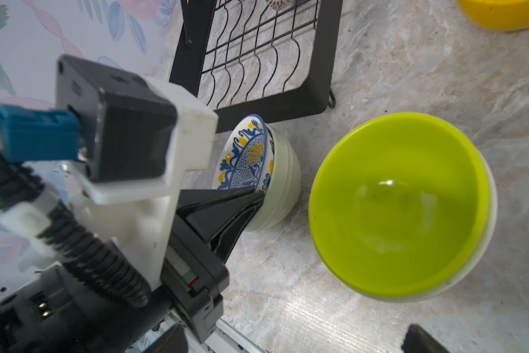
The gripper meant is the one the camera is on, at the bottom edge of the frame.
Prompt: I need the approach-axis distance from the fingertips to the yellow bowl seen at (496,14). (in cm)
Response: 15.3 cm.

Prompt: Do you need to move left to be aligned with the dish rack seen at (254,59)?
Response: Yes.

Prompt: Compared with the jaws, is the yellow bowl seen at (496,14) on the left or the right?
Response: Right.

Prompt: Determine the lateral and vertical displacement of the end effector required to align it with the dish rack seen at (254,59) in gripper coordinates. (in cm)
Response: 7.7 cm to the left, then 12.0 cm up.

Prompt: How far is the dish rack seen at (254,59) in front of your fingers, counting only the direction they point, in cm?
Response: 38.8 cm.

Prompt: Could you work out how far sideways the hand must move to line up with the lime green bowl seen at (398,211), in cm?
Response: 8.1 cm to the right.

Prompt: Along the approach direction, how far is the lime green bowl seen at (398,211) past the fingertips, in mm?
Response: 105 mm.

